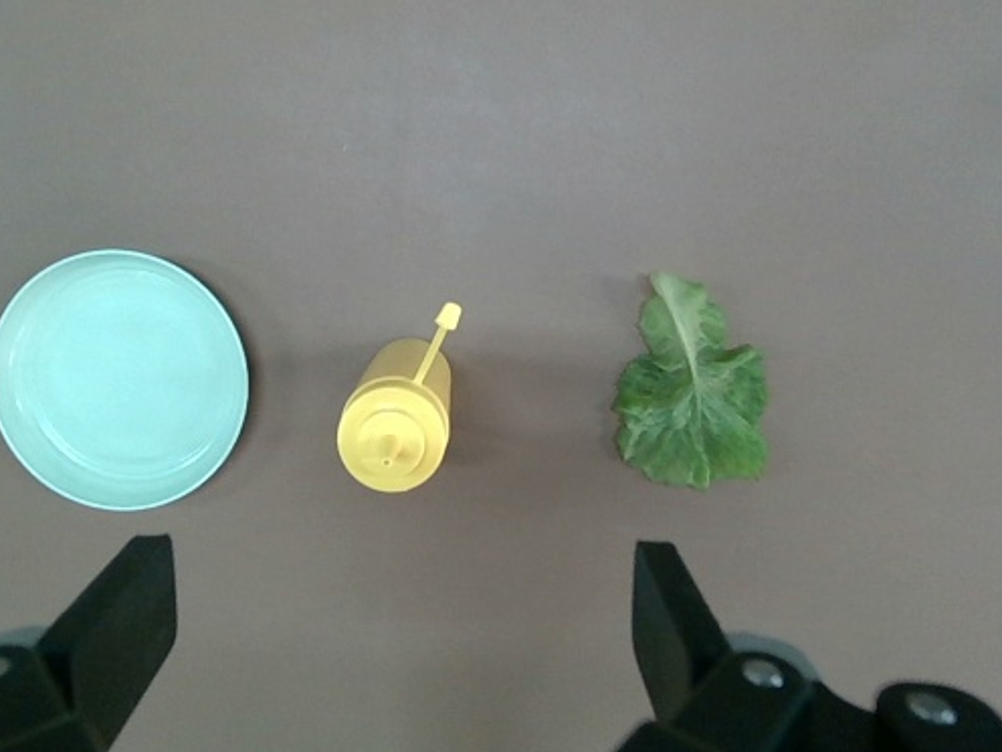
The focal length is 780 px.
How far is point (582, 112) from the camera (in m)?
0.582
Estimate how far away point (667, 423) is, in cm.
57.8
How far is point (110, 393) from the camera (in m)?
0.598
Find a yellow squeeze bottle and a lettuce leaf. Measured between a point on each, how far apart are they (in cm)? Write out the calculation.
Yellow squeeze bottle: pixel (392, 433), depth ≈ 43.1 cm
Lettuce leaf: pixel (689, 403), depth ≈ 57.5 cm
Gap across the image ≈ 20.5 cm
Depth gap = 57.5 − 43.1 = 14.4 cm
Distance = √(gap across the image² + depth gap²) = √(20.5² + 14.4²) = 25.1 cm
